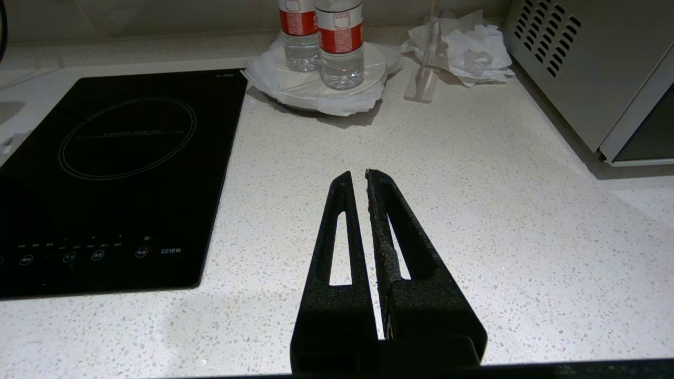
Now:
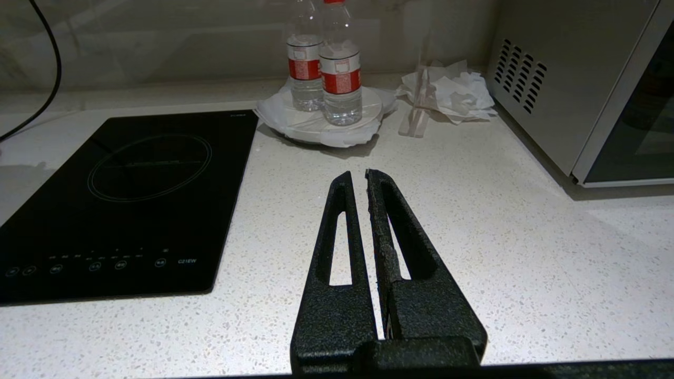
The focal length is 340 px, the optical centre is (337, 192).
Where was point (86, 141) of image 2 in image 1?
[56, 107]
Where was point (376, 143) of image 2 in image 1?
[379, 109]
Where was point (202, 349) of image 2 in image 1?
[190, 352]
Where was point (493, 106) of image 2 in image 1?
[510, 66]
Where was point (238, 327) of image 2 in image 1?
[228, 327]
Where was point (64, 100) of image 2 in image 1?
[27, 56]
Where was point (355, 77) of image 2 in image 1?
[357, 33]
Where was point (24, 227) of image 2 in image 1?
out of view
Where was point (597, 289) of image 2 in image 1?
[621, 284]
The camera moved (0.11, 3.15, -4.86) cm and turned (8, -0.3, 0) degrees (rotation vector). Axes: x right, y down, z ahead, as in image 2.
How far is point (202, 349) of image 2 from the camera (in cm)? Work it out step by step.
In image 1: (190, 352)
Lens distortion: small
Corrected for the turn = (190, 352) rotated by (-8, 0.3, 0) degrees = (180, 414)
Parallax in y = 414 - 349 = 65 px
Pixels from centre = 414 - 192 = 222 px
Depth = (focal length * move down - pixels from centre * move ahead) / parallax = (340 * 3.15 - 222 * (-4.86)) / 65 = (1071 - (-1078.92)) / 65 = 2149.92 / 65 = 33.1 cm
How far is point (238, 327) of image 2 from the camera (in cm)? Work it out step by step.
In image 1: (228, 327)
Lens distortion: small
Corrected for the turn = (228, 327) rotated by (-8, 0.3, 0) degrees = (222, 385)
Parallax in y = 385 - 327 = 58 px
Pixels from centre = 385 - 192 = 193 px
Depth = (focal length * move down - pixels from centre * move ahead) / parallax = (340 * 3.15 - 193 * (-4.86)) / 58 = (1071 - (-937.98)) / 58 = 2008.98 / 58 = 34.6 cm
